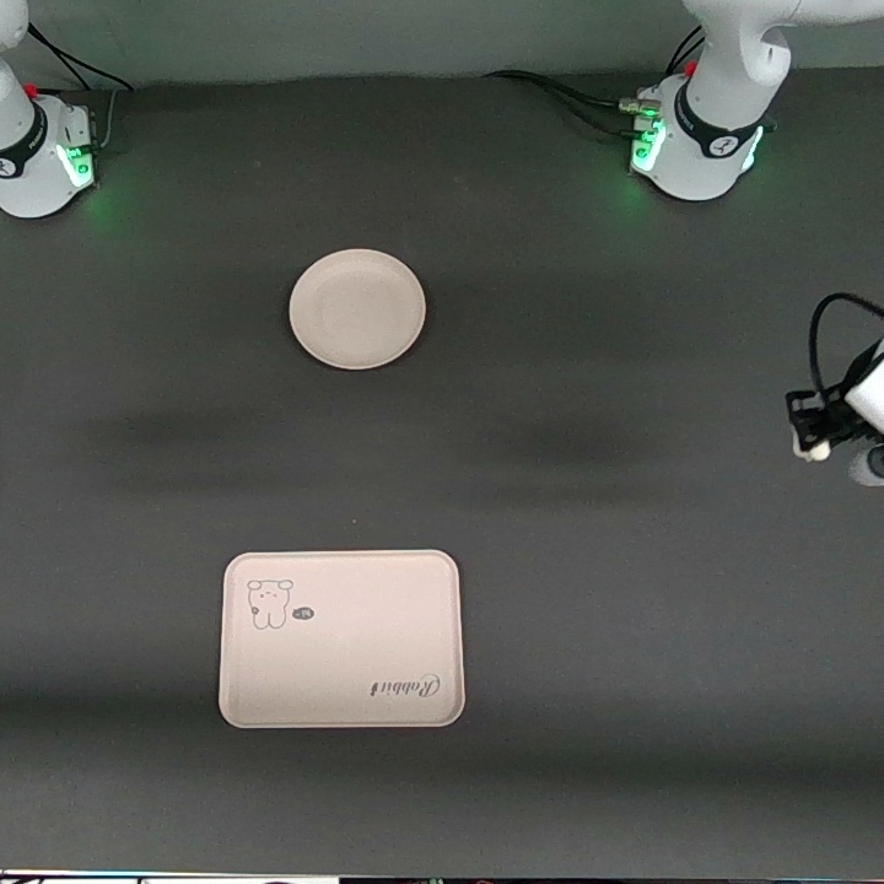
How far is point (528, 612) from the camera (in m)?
1.023
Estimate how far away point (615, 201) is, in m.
1.232
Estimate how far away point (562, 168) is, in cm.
125.8
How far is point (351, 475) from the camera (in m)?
1.099
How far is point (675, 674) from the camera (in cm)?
98.4
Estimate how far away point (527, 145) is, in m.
1.272
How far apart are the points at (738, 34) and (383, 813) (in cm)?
102.3
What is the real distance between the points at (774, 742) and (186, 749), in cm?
70.8
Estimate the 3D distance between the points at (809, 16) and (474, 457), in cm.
64.8
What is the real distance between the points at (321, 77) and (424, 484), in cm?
71.8
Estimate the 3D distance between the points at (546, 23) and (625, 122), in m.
0.197
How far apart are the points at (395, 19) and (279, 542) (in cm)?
83.0
